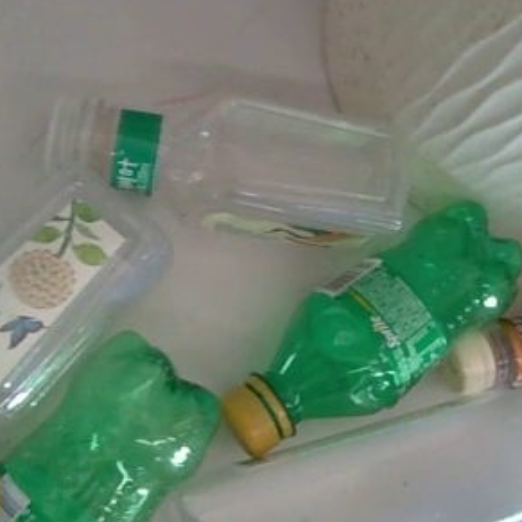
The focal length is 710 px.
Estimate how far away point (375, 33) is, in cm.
34.2
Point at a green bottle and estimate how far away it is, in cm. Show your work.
Position in the image: (379, 327)
Endpoints: (330, 284), (414, 385)
Apparent size = √((414 − 330)² + (385 − 284)²) = 131 px
True size ≈ 5.8 cm
Depth = focal length × true size ÷ apparent size = 710 × 5.8 ÷ 131 = 31.4 cm
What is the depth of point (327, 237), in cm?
33.1
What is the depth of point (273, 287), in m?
0.354
